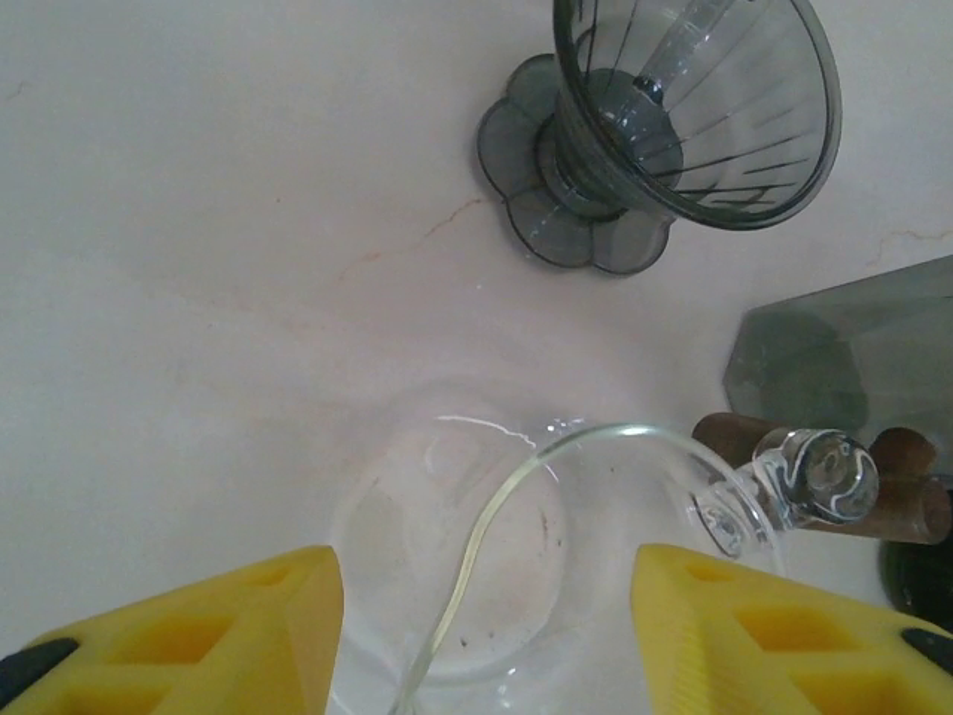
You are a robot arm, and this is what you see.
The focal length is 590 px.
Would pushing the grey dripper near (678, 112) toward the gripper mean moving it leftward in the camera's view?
yes
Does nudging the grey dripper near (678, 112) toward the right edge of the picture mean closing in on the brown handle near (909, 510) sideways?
yes
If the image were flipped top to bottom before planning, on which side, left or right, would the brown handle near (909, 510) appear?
right
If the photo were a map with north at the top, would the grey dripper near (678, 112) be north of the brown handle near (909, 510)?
yes
